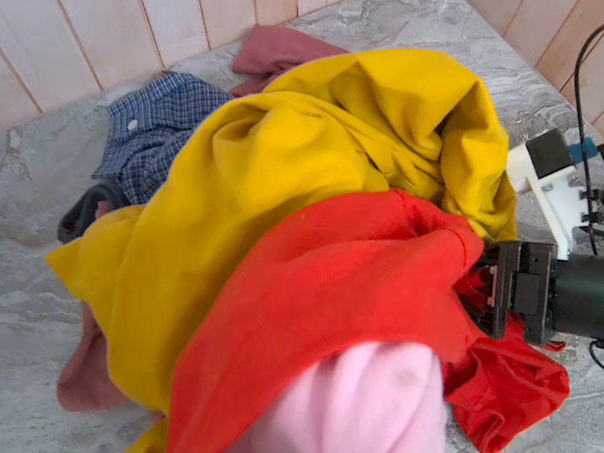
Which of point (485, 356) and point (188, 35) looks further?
point (188, 35)

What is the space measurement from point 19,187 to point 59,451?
0.244m

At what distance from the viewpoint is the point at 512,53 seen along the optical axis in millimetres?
578

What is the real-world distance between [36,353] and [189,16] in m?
0.377

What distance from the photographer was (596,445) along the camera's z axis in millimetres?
366

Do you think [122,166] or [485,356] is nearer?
[485,356]

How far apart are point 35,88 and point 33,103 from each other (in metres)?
0.018

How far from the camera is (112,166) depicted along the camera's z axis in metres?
0.442

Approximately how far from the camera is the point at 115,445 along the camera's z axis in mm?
361

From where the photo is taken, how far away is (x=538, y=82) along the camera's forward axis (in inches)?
21.96

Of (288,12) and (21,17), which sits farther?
(288,12)

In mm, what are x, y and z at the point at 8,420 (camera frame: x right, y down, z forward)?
(-235, 147, 368)

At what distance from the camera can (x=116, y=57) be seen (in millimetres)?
520

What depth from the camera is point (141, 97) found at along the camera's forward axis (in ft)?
1.549

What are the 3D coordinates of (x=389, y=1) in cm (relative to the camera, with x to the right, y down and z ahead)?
(12.8, -30.3, 60.8)

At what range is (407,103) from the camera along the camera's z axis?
0.261 m

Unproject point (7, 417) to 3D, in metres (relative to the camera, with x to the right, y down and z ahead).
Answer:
(-0.237, 0.146, 0.368)

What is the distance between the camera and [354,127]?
0.275 metres

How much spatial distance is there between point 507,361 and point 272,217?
0.248 m

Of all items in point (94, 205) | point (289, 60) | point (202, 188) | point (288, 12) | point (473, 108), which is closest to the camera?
point (202, 188)

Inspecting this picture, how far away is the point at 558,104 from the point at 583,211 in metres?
0.302

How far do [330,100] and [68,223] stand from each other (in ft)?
0.937

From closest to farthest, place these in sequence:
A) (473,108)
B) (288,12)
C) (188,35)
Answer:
(473,108) → (188,35) → (288,12)
